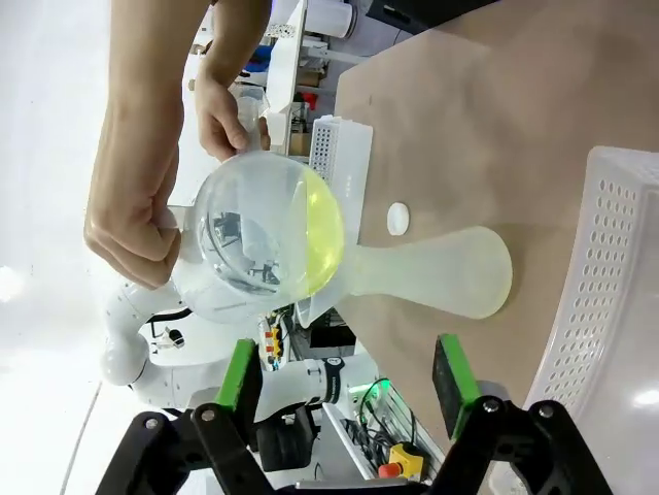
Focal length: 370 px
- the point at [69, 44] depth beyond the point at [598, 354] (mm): 3008
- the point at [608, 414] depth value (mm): 233
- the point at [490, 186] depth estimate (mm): 403
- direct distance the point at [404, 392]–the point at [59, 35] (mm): 5292
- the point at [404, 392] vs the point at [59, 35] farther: point at [59, 35]
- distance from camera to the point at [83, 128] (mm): 3643
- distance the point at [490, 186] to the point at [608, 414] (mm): 278
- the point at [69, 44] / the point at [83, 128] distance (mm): 1156
